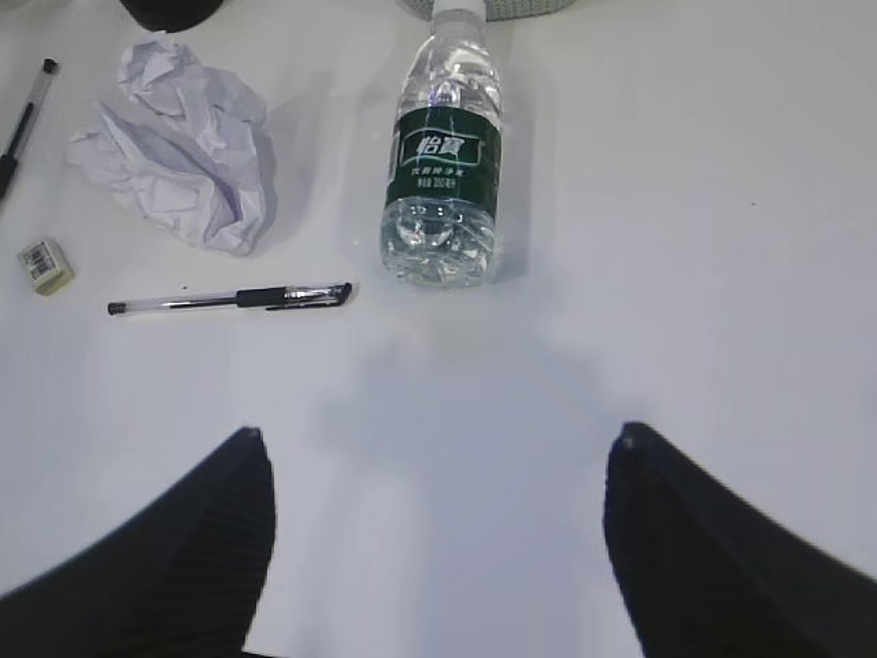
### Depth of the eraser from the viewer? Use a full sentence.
The distance between the lens and the eraser is 42.5 centimeters.

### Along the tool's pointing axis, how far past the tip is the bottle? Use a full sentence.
Ignoring sideways offset, the bottle is ahead of the fingertips along the tool axis by 23.9 centimeters.

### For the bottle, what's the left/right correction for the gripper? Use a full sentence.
The left/right gap between the gripper fingers and the bottle measures 0.8 centimeters to the right.

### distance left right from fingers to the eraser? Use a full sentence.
Measured sideways from the fingers, the position of the eraser is 23.9 centimeters to the left.

